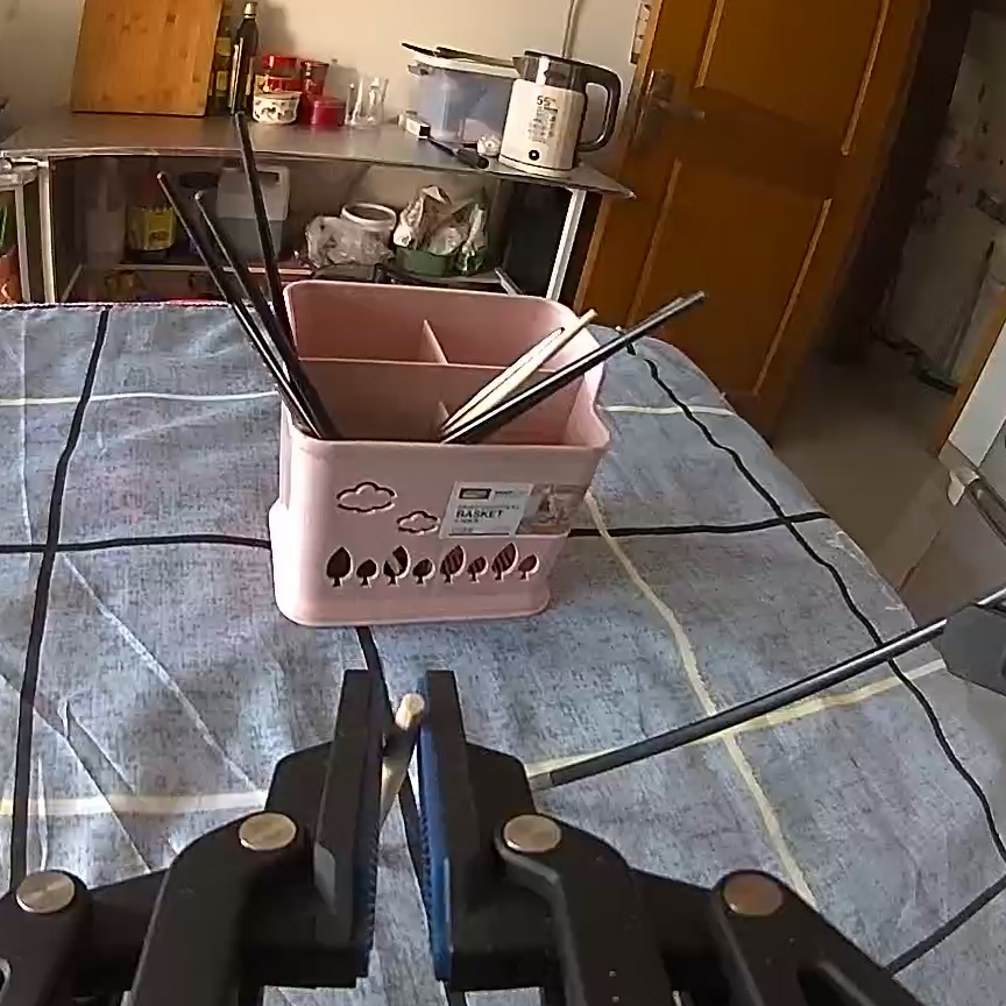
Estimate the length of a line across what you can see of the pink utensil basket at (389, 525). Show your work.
Physical size ≈ 17.3 cm
Opposite edges: (429, 621), (451, 289)
Size in pixels = √((451 − 429)² + (621 − 289)²) = 333 px
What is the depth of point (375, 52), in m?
1.407
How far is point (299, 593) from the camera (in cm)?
34.9
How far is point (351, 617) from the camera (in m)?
0.358
